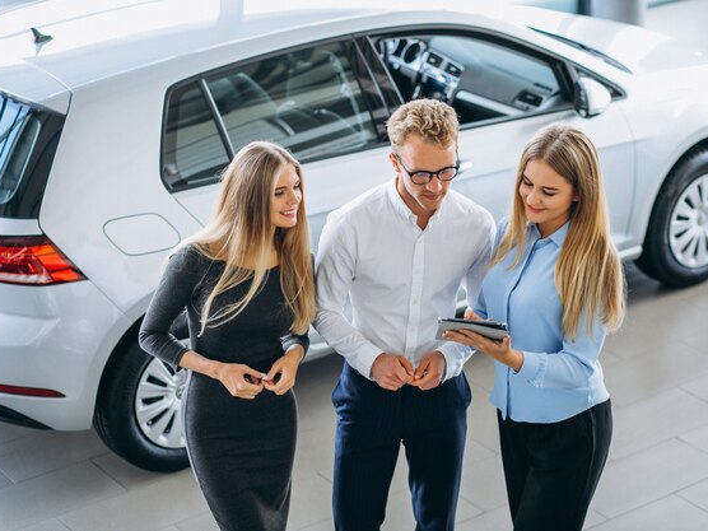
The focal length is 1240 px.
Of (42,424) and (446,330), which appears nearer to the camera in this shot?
(446,330)

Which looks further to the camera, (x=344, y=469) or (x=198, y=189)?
(x=198, y=189)

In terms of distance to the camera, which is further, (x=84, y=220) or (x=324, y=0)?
(x=324, y=0)

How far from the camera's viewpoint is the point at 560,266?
337 cm

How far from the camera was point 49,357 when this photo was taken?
15.0ft

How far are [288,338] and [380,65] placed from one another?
202 centimetres

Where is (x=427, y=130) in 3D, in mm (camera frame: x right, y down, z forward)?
(198, -364, 3344)

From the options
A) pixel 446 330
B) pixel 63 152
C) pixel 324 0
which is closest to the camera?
pixel 446 330

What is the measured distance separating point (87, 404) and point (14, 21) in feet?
5.73

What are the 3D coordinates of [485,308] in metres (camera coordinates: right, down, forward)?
(0.39, 0.13, 3.66)

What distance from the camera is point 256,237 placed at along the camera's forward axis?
339 cm

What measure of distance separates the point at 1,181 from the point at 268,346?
1537mm

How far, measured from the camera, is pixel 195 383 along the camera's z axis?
138 inches

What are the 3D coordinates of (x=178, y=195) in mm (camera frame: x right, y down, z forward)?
(-674, -270, 4775)

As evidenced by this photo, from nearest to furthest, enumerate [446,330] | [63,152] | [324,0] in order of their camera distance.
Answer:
[446,330] → [63,152] → [324,0]

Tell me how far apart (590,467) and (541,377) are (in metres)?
0.34

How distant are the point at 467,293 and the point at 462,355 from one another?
0.75 feet

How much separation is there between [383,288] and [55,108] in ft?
5.36

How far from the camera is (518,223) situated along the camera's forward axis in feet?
11.5

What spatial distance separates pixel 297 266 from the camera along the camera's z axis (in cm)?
347

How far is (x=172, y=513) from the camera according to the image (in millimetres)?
4693

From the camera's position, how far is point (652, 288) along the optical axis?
21.4 feet

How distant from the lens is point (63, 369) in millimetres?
4598
